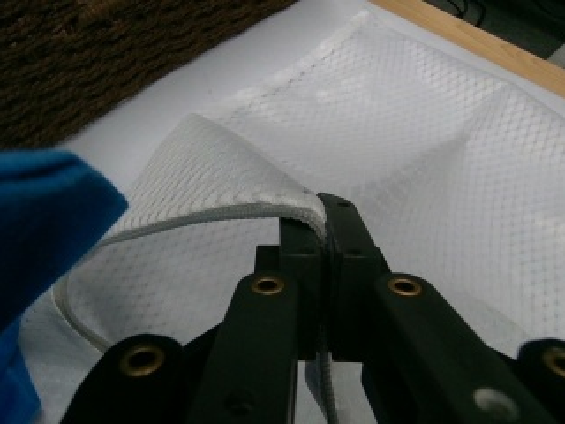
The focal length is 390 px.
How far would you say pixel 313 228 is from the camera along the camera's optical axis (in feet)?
0.31

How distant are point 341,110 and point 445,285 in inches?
5.31

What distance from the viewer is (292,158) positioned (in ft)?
0.81

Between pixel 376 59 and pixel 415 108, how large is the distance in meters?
0.06

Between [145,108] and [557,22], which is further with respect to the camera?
[557,22]

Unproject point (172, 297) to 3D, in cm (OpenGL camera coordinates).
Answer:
(-5.8, -4.5, -20.2)

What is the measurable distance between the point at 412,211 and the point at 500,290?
0.06m

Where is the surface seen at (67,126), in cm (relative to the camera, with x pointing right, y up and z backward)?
(-14.0, 5.6, -24.9)

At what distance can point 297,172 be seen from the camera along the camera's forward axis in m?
0.24

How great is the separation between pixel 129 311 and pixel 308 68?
0.21 meters

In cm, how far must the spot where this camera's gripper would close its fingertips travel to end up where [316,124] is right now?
16.4

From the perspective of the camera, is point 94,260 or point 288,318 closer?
point 288,318

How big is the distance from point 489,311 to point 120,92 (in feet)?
0.88

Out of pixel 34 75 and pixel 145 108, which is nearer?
pixel 34 75

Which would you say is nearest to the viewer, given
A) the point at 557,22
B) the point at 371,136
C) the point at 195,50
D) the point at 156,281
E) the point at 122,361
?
the point at 122,361

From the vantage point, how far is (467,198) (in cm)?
23.3

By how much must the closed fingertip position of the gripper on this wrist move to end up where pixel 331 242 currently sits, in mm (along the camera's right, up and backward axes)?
(3, -1, 23)

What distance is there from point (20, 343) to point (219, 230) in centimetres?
11.3

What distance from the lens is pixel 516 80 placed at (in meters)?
0.29

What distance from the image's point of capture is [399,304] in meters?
0.07

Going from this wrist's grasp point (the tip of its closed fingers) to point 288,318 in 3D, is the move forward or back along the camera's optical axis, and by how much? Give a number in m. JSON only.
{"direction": "back", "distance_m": 0.048}

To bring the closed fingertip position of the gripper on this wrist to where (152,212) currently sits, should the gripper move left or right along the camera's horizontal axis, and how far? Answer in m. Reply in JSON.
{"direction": "left", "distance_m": 0.047}

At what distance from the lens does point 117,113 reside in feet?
0.89

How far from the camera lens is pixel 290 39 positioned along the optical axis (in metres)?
0.31

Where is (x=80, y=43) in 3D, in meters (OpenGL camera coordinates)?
(-0.118, 0.099, -0.222)

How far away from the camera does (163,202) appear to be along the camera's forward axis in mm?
119

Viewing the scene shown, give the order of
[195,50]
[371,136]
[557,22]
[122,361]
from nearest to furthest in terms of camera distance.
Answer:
[122,361]
[371,136]
[195,50]
[557,22]
